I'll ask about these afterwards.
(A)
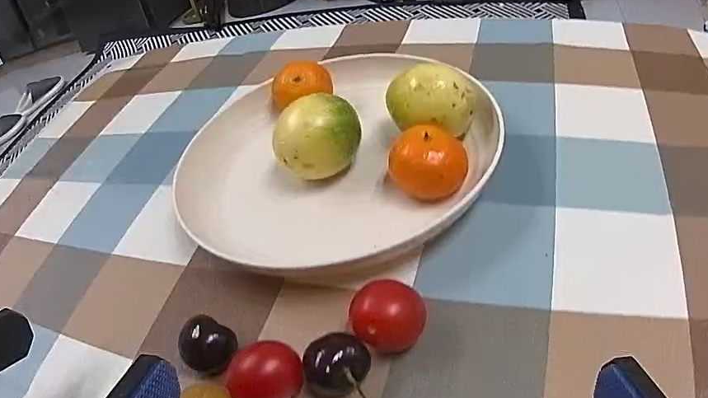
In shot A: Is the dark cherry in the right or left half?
Left
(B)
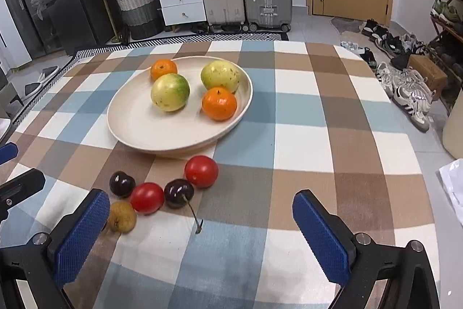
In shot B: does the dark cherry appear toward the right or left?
Left
